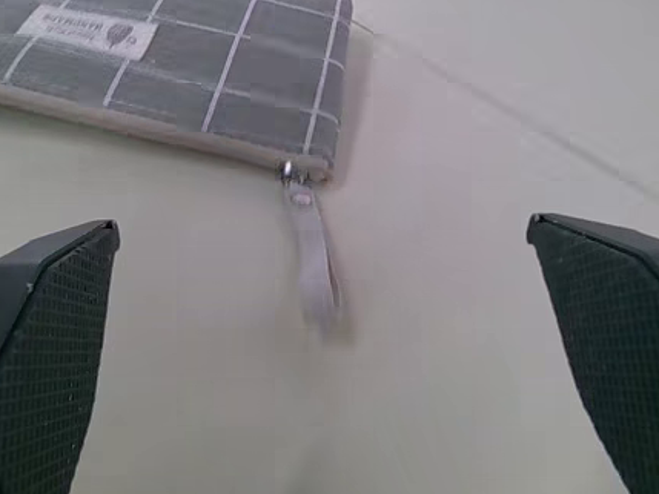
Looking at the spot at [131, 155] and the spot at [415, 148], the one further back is the spot at [415, 148].
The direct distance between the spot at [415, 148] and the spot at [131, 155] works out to 4.4 inches.
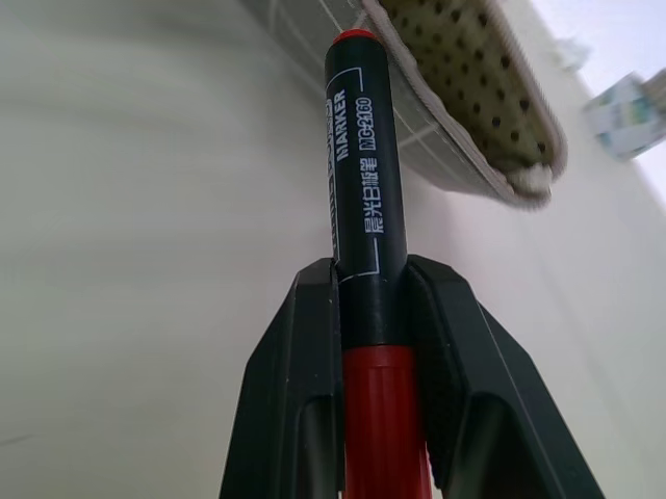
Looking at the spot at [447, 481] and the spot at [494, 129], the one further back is the spot at [494, 129].
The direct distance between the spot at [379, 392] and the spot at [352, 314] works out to 0.6 inches.
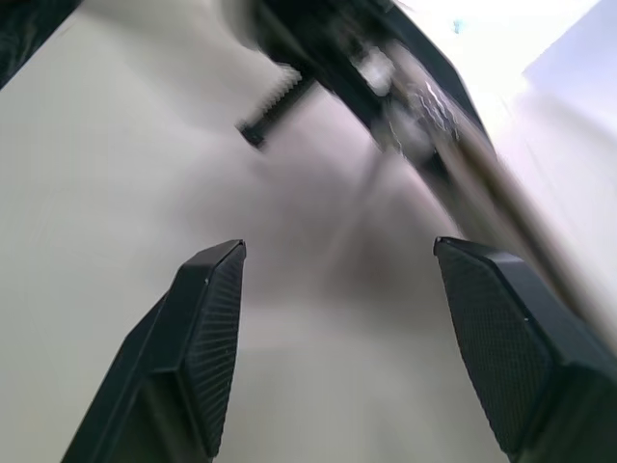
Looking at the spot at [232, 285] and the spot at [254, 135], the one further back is the spot at [254, 135].
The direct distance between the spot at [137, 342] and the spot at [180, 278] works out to 0.6 inches.
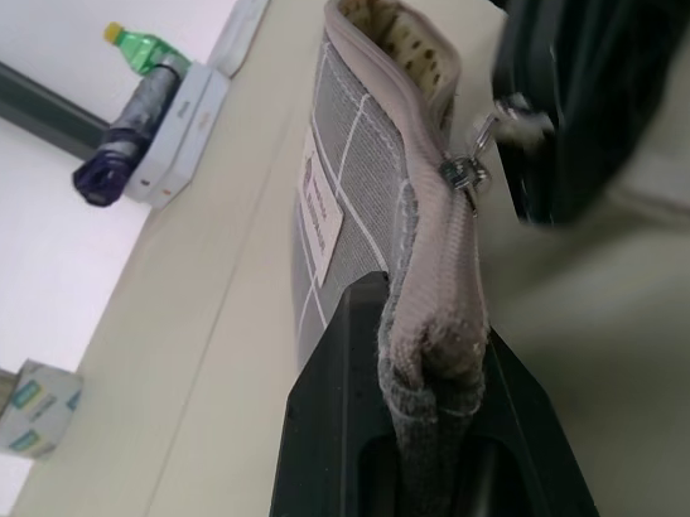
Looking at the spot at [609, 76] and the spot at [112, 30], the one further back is the spot at [112, 30].
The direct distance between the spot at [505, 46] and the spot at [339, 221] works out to 2.4 inches.
